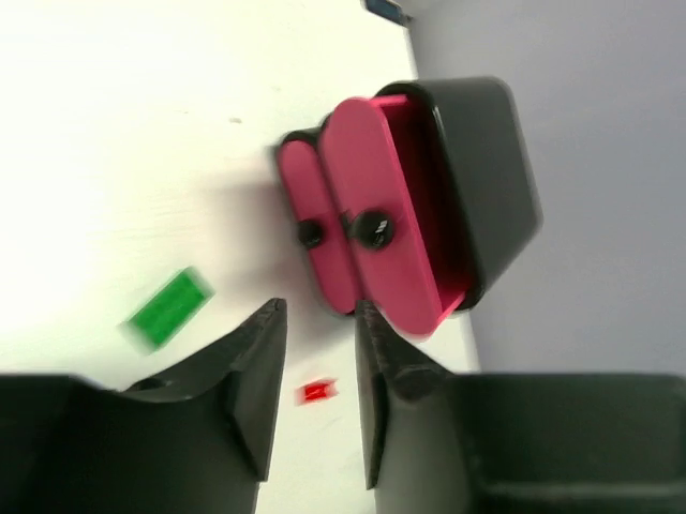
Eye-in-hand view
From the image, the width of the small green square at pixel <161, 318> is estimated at 3 cm.
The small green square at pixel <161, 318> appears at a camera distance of 32 cm.
